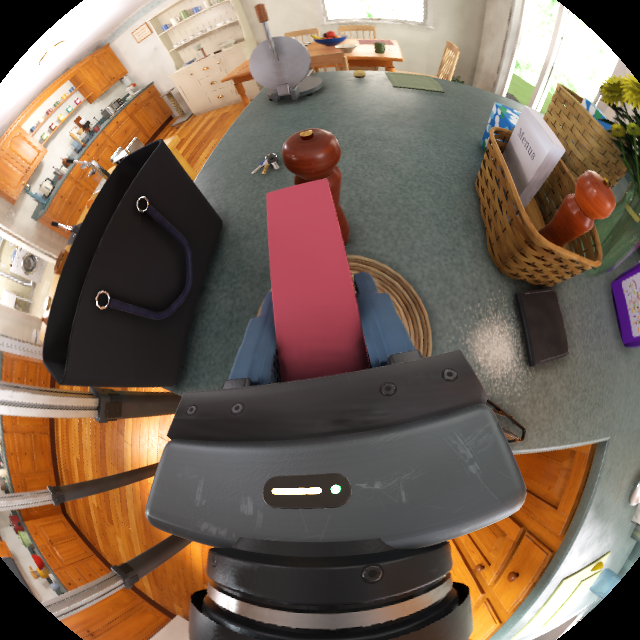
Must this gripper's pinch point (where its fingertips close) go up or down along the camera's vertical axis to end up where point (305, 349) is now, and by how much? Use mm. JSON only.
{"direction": "down", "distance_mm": 26}

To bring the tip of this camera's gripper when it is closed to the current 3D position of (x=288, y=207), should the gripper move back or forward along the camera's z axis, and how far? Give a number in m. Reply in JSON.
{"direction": "back", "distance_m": 0.025}

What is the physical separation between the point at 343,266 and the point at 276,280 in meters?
0.034

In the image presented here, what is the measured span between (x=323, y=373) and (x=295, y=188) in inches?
4.28

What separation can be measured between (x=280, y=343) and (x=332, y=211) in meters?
0.076

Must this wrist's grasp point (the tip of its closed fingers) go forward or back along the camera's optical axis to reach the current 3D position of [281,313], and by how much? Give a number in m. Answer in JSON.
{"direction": "back", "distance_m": 0.042}

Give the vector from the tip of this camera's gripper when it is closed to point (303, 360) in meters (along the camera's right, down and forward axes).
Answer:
(-0.008, 0.031, -0.049)

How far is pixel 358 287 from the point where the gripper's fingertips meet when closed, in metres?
0.033

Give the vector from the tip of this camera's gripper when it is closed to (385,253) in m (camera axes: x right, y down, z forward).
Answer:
(0.094, -0.084, 0.177)

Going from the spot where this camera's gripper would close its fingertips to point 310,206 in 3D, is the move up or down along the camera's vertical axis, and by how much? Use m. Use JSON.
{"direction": "up", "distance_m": 0.051}

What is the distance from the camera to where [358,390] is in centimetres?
6.2

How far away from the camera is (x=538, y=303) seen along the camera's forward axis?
0.254 m

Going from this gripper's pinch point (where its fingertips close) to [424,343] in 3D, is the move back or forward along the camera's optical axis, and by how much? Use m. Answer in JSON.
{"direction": "forward", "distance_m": 0.134}

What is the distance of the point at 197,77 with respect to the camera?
168.5 cm

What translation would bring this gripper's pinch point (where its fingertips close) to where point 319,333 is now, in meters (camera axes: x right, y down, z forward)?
(-0.001, 0.019, -0.047)

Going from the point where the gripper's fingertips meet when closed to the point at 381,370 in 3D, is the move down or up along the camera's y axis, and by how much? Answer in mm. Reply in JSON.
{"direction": "down", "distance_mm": 27}

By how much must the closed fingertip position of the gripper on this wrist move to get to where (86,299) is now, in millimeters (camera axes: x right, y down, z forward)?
(-241, -8, 9)

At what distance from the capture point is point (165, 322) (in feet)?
0.962

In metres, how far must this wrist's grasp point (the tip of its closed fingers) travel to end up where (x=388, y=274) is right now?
0.195

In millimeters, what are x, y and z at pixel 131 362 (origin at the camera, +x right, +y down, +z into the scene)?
(-238, 54, 234)
